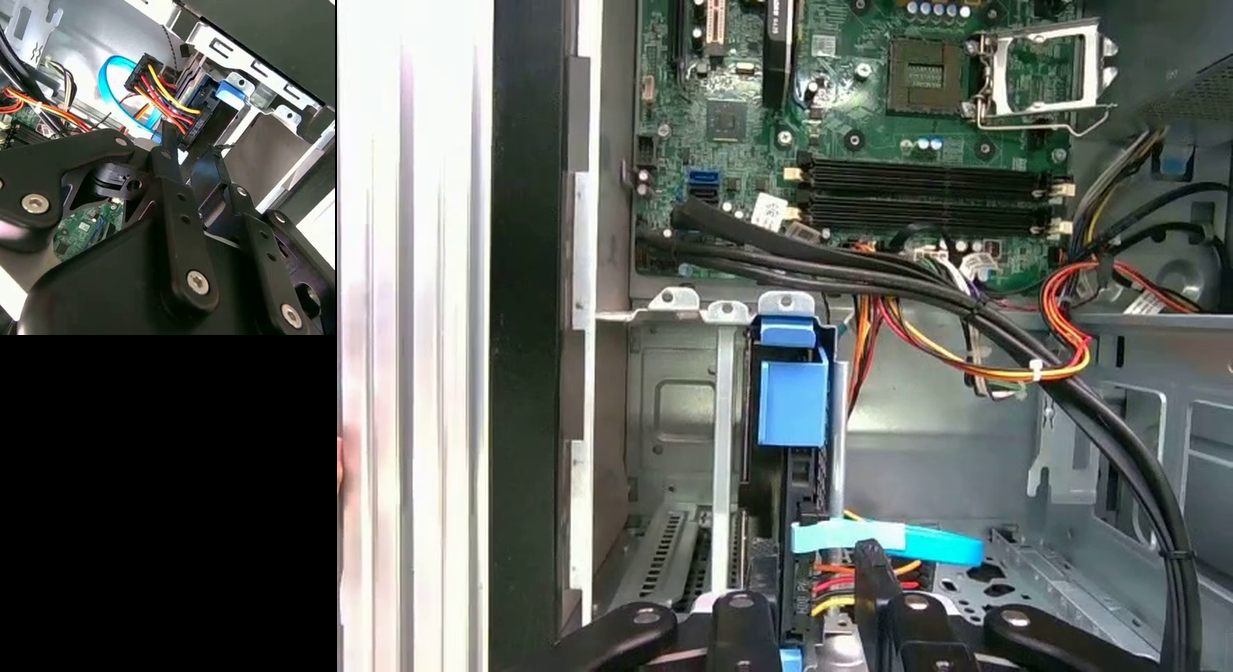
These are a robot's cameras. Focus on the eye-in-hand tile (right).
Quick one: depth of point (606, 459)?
10.5 in
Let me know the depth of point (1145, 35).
10.5 in
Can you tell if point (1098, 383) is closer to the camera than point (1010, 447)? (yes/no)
yes
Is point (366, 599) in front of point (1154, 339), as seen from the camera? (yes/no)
no
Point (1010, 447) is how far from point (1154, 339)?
4.7 in
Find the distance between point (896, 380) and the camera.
13.2 in
